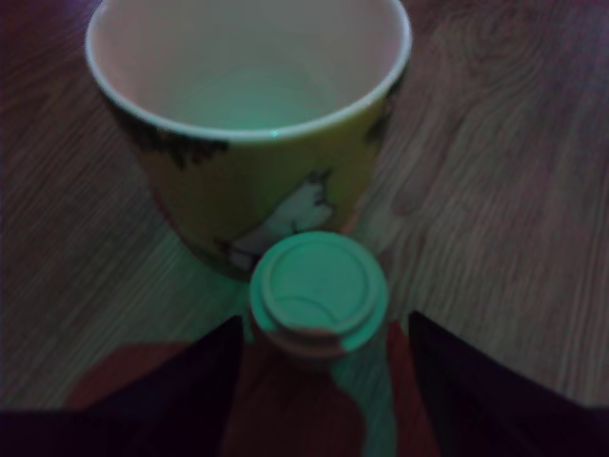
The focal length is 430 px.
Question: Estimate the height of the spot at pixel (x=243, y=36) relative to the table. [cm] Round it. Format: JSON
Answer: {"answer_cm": 5}

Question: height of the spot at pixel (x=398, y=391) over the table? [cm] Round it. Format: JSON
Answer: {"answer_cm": 0}

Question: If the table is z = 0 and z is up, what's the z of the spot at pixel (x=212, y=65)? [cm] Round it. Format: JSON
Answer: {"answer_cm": 4}

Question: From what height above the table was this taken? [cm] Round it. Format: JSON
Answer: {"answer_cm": 14}

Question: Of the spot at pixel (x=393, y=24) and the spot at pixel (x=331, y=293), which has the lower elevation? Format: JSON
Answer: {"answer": "spot at pixel (x=331, y=293)"}

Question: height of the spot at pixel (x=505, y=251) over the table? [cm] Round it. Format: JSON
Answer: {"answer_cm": 0}

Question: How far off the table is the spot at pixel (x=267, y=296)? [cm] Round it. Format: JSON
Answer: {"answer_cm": 4}

